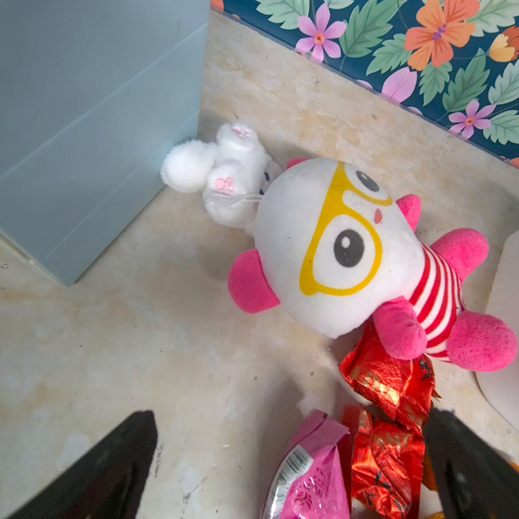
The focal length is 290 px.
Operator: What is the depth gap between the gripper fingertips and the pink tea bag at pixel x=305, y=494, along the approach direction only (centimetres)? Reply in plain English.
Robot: The approach depth from the fingertips to the pink tea bag at pixel x=305, y=494 is about 3.0 centimetres.
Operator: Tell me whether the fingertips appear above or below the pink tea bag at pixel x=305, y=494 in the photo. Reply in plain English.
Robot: The fingertips appear above the pink tea bag at pixel x=305, y=494 in the photo.
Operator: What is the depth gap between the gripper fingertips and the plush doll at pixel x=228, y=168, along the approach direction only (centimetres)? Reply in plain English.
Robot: The approach depth from the fingertips to the plush doll at pixel x=228, y=168 is about 14.2 centimetres.
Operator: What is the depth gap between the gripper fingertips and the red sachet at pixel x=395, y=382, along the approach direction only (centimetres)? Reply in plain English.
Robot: The approach depth from the fingertips to the red sachet at pixel x=395, y=382 is about 9.0 centimetres.
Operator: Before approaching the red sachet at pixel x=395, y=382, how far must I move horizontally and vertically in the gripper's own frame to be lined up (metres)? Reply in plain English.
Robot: In the end effector's frame, pointing the fingers straight at the red sachet at pixel x=395, y=382 calls for a shift of 0.072 metres to the right and 0.084 metres down.
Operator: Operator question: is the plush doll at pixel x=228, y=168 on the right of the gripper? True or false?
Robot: false
